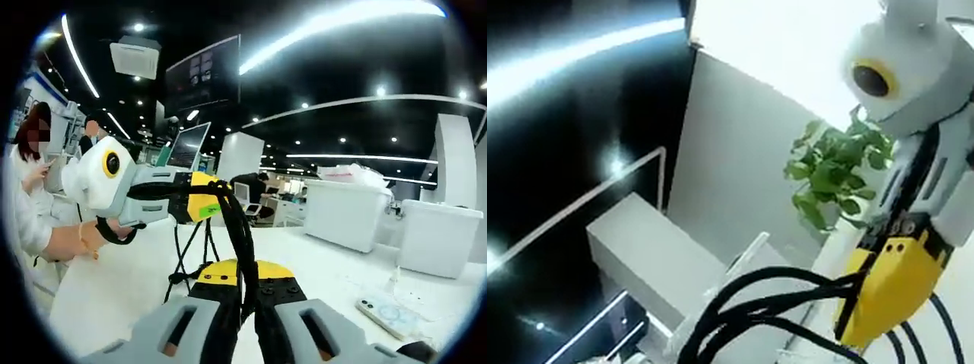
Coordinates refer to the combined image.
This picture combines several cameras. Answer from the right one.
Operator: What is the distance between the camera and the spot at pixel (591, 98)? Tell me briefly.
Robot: 246 cm from the camera.
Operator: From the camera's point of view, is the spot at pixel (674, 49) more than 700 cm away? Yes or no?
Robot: No
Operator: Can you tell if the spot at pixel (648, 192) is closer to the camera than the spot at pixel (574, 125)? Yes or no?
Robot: No
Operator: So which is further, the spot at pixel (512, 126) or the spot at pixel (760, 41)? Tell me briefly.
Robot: The farther one is the spot at pixel (760, 41).
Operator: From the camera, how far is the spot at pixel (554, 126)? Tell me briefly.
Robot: The depth is 228 cm.
